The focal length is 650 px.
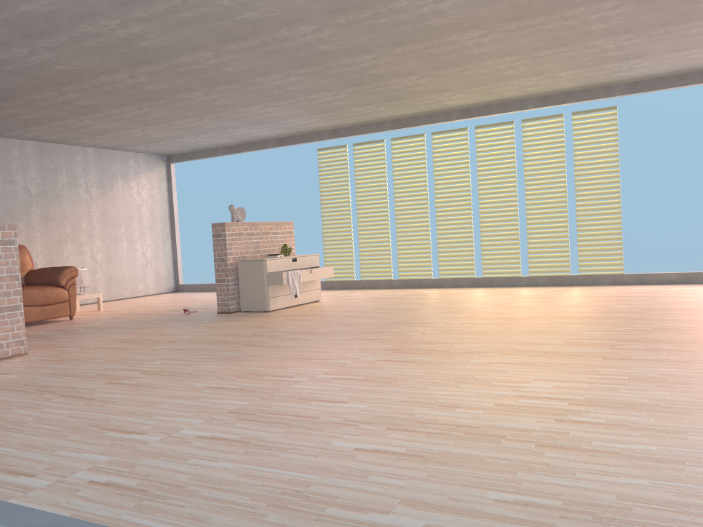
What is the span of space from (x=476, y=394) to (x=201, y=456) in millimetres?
1358

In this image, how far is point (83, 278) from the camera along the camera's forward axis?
887cm

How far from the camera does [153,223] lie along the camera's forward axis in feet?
37.1

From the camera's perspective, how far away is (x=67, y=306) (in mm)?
7730

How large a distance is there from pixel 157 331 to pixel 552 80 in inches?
205

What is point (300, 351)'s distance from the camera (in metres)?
4.61

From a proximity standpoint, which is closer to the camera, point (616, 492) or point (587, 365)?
point (616, 492)

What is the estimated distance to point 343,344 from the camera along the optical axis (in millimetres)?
4794

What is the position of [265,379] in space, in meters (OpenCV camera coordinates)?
(-0.50, 0.67, 3.72)

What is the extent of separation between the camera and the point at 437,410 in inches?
112

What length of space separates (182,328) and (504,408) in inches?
165

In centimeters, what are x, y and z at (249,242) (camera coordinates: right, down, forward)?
(-124, -25, 779)

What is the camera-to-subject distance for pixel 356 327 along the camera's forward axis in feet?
18.5

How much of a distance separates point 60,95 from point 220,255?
2379 mm

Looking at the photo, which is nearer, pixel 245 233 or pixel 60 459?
pixel 60 459

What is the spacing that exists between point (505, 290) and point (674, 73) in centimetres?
320

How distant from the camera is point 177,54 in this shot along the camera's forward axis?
563 centimetres

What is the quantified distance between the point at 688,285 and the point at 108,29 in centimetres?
666

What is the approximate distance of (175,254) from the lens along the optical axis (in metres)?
11.7

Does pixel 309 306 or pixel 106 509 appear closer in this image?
pixel 106 509

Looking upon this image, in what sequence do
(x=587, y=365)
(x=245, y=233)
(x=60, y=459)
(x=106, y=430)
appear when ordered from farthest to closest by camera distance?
(x=245, y=233)
(x=587, y=365)
(x=106, y=430)
(x=60, y=459)

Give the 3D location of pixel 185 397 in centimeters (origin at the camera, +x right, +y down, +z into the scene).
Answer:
(-87, 71, 338)

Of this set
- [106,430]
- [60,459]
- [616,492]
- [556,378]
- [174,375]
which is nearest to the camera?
[616,492]
